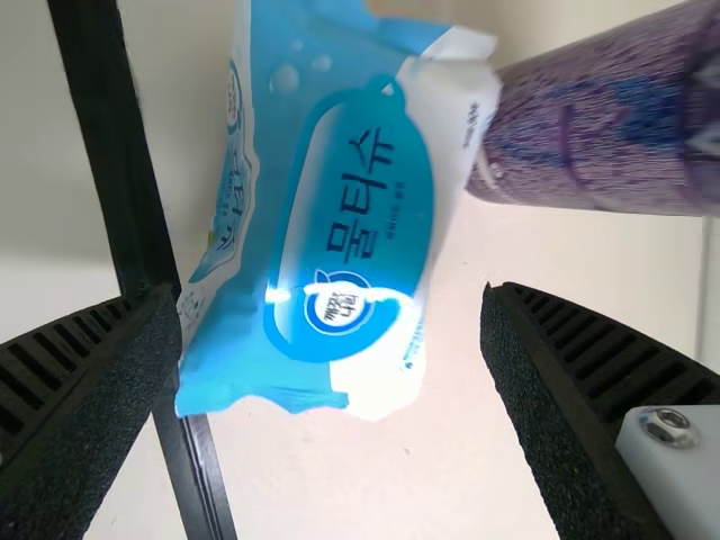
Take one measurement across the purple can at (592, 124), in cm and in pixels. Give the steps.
Real size ≈ 5.2 cm
Opposite edges: (592, 36), (592, 209)
Size in the image = 209 - 36 = 173 px
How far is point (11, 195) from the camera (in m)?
0.137
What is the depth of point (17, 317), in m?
0.144
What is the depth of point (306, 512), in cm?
19.8
